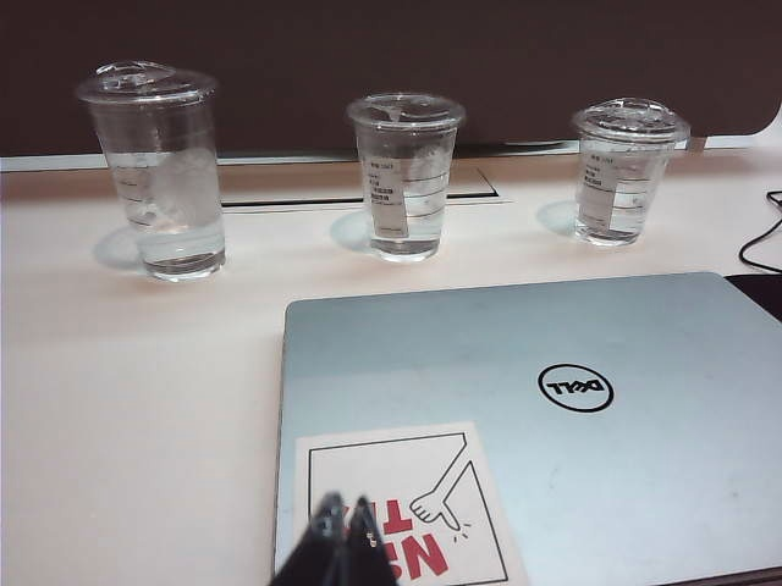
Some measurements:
how much do we translate the arm in the plane normal to the approach direction to target the cup at (150, 109)
Answer: left 6.4 inches, up 0.3 inches
Figure out the distance from the fingertips to the silver laptop.
Answer: 10.0 inches
Tell me how much farther the gripper must advance to line up with the cup at (150, 109).
Answer: 12.7 inches
